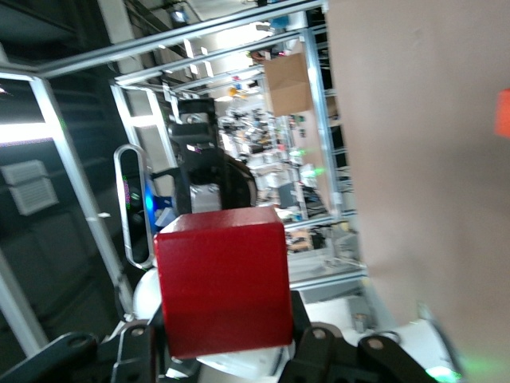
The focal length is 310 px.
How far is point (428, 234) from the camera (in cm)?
67.9
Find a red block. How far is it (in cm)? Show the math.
Position in the image: (224, 271)
Edges: (161, 289), (287, 273)
Size in the image = √((287 - 161)² + (289 - 273)²) = 127 px
Real size ≈ 5.1 cm
Distance = focal length × real size / size in the image = 310 × 5.1 / 127 = 12.4 cm
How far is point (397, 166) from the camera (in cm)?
77.3
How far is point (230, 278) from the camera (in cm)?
12.1
